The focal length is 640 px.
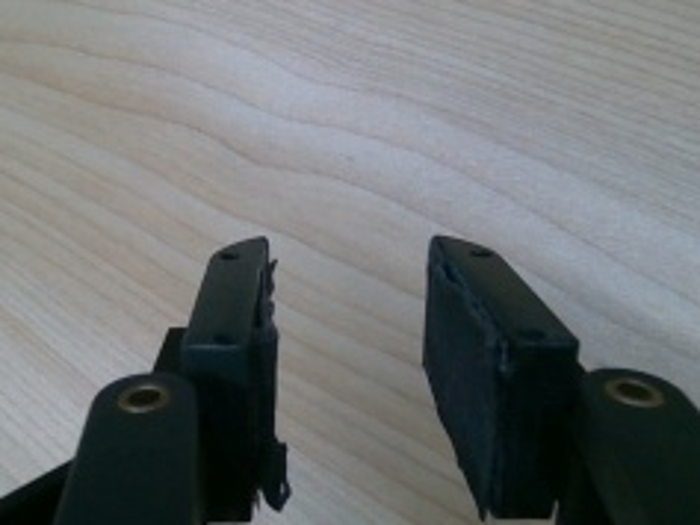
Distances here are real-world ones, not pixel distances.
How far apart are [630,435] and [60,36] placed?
0.189 meters

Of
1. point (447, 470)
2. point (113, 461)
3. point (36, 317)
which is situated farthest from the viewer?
point (36, 317)

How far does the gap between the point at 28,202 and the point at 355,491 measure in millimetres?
117

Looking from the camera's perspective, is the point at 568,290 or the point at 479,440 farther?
the point at 568,290

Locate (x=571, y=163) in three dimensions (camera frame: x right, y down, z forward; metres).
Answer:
(0.051, -0.023, 0.154)

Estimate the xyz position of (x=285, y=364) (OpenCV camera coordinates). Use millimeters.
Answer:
(-15, 23, 148)

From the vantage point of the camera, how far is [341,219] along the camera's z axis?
15.7 centimetres

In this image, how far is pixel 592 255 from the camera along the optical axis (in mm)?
147

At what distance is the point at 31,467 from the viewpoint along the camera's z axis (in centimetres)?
14.9

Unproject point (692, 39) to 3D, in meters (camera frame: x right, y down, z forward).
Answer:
(0.082, -0.054, 0.160)

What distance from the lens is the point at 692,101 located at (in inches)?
6.10

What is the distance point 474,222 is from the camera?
0.153 meters

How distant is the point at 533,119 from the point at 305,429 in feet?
0.300

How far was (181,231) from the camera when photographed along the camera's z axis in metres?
0.162

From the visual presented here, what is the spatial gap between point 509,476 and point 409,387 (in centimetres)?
6.6

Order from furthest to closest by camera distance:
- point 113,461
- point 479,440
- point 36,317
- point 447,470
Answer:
point 36,317, point 447,470, point 479,440, point 113,461

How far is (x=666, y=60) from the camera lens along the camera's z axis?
159 mm

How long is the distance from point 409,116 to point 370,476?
0.285 feet

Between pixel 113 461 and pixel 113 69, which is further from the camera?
pixel 113 69

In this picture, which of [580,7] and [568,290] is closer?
[568,290]

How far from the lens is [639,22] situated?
16.3 cm

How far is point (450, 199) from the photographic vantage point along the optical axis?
0.511 ft

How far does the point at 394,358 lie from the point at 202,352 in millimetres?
78
